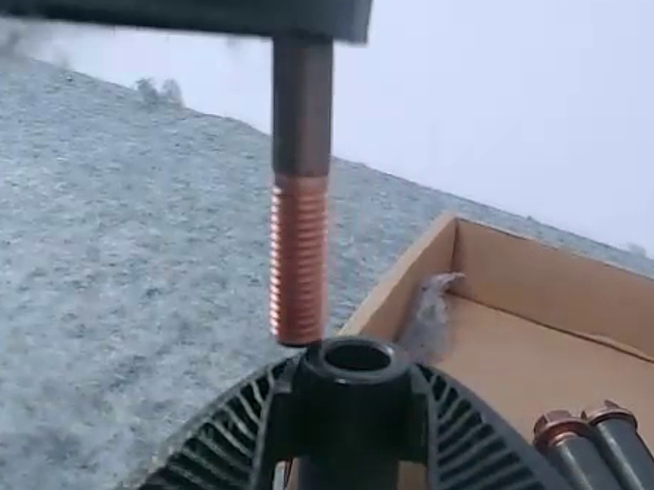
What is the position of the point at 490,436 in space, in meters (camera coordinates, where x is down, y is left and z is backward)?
(0.030, -0.025, -0.101)

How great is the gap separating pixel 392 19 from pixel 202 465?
396mm

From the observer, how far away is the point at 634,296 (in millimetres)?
298

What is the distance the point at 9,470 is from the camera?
0.21 meters

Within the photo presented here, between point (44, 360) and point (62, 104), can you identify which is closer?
point (44, 360)

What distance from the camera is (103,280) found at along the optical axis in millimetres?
308

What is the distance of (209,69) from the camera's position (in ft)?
1.70

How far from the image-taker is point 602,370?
29.4 centimetres

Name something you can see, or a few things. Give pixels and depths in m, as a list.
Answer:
- black sleeve (348, 470): 0.121 m

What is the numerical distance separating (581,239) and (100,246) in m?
0.30

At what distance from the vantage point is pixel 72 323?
0.28 meters

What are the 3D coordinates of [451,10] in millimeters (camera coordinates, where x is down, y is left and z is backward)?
(-153, -81, -425)

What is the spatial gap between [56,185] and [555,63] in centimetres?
30.9

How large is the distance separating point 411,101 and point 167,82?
203mm

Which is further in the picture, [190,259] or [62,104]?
[62,104]

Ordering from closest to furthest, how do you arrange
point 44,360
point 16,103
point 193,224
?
point 44,360 < point 193,224 < point 16,103

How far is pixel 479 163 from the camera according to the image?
45.4 cm

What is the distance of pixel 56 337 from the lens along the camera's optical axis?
0.894 ft
